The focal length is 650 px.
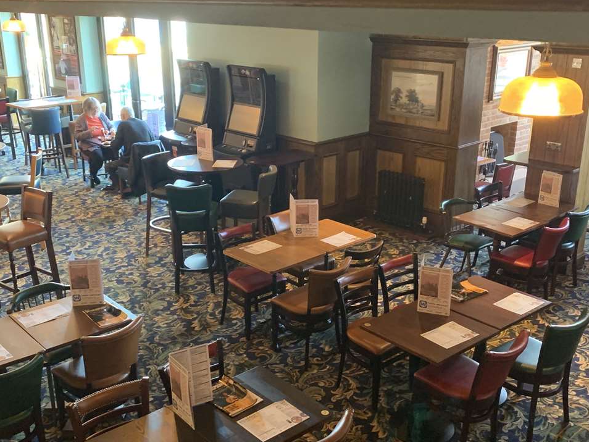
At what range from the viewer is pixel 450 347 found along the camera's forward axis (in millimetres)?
3908

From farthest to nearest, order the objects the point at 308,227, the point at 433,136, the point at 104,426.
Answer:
the point at 433,136 → the point at 308,227 → the point at 104,426

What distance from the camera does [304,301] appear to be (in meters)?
4.99

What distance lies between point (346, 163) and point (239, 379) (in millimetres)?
4783

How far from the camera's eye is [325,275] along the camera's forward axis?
4650mm

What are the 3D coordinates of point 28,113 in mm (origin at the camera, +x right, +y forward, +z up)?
(-4287, 10365, 1735)

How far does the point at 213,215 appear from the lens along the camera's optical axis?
6.73 metres

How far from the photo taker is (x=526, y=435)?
4.22 meters

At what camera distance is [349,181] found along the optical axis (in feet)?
26.8

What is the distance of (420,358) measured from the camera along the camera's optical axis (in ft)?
13.4

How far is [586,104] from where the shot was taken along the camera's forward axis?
6104 mm

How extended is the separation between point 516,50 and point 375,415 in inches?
238

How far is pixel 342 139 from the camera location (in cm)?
786

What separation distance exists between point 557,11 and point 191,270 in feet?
19.7

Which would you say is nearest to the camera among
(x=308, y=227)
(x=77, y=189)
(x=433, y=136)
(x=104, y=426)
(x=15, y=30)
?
(x=104, y=426)

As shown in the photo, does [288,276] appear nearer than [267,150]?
Yes

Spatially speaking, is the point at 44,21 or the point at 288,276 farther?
the point at 44,21

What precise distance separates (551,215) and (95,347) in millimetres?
4541

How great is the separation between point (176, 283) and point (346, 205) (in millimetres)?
2883

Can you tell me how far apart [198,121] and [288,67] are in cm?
153

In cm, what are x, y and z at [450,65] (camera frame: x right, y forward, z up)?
(171, 721, 171)

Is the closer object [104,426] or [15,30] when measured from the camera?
[104,426]

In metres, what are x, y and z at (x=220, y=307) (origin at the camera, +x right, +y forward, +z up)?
(-0.68, 5.94, -0.80)
